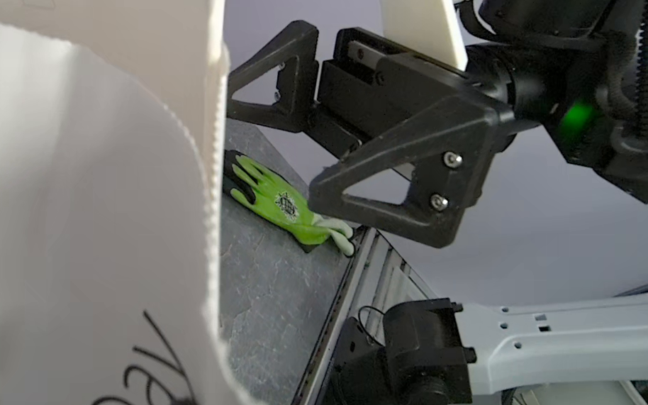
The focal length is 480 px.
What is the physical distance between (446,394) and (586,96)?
0.280m

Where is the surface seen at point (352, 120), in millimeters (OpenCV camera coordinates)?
(13, -42, 267)

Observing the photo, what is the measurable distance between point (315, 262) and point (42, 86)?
600 mm

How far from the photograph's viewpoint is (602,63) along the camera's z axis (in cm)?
28.6

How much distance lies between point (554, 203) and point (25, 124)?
0.762 meters

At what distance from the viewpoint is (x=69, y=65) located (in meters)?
0.072

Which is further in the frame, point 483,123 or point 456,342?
point 456,342

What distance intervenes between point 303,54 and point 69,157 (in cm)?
20.9

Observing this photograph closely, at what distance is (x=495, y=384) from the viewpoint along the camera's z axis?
0.480 m

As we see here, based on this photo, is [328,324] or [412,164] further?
[328,324]

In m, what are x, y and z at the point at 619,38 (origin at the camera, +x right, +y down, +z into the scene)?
(0.139, -0.078, 0.280)

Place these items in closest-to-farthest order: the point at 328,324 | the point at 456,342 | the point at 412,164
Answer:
the point at 412,164 < the point at 456,342 < the point at 328,324

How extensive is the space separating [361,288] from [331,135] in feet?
1.519

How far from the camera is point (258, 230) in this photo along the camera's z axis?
0.605m

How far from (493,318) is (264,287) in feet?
0.724

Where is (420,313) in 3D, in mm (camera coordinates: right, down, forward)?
(82, 95, 500)

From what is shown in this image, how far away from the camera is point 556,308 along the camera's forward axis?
1.610 ft

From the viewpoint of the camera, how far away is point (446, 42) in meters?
0.241

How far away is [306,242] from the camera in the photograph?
65.8 centimetres

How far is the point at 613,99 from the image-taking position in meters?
0.286

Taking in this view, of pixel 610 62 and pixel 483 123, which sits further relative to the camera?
pixel 610 62

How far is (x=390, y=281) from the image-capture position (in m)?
0.782

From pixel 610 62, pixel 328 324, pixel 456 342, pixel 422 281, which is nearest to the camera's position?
pixel 610 62
